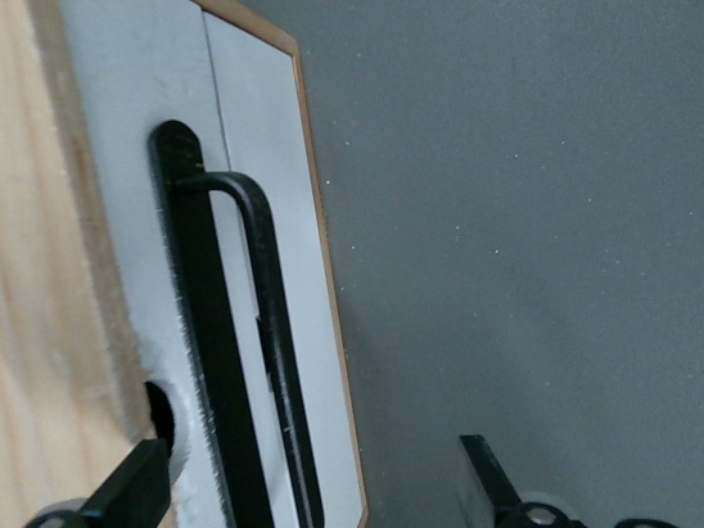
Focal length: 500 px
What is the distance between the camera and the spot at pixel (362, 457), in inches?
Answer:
Approximately 14.8 in
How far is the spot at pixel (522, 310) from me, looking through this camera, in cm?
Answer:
Approximately 32.3 cm
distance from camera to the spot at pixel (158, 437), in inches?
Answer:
Approximately 6.5 in
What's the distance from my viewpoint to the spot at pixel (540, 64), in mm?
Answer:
Approximately 295 mm
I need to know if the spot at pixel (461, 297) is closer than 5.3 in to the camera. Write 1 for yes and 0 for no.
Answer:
0
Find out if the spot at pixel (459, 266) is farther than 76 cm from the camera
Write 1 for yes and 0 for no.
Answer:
0
